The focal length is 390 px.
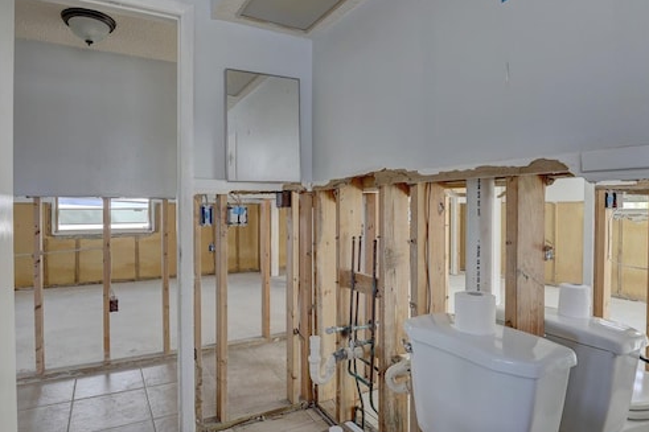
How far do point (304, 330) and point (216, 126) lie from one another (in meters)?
1.34

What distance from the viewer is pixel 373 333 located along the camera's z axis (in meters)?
1.94

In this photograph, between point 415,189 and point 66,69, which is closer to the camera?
point 415,189

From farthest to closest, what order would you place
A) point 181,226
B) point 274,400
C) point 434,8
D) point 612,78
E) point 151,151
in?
1. point 151,151
2. point 274,400
3. point 181,226
4. point 434,8
5. point 612,78

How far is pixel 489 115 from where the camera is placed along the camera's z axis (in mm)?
1406

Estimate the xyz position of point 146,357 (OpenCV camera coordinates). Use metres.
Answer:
(-1.51, 1.19, 3.17)

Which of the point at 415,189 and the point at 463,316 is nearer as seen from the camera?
the point at 463,316

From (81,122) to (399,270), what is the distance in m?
2.63

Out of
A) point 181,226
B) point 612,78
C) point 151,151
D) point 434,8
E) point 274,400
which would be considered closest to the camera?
point 612,78

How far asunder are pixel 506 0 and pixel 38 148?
10.1 ft

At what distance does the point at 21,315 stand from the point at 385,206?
16.2 feet

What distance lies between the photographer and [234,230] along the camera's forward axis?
24.1 ft

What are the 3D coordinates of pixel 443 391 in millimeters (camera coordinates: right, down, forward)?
(360, 540, 1250)

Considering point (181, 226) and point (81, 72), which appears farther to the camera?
point (81, 72)

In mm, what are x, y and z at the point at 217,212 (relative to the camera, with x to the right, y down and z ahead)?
(-629, -25, 2212)

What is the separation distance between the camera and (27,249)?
5.58 metres

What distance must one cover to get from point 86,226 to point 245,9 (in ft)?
17.6

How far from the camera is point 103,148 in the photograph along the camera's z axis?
2.93 meters

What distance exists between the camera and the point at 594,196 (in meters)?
1.59

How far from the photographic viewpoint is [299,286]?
2.49 metres

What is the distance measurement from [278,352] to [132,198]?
1.83m

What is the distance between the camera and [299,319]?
2.49 meters

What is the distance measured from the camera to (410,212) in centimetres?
174
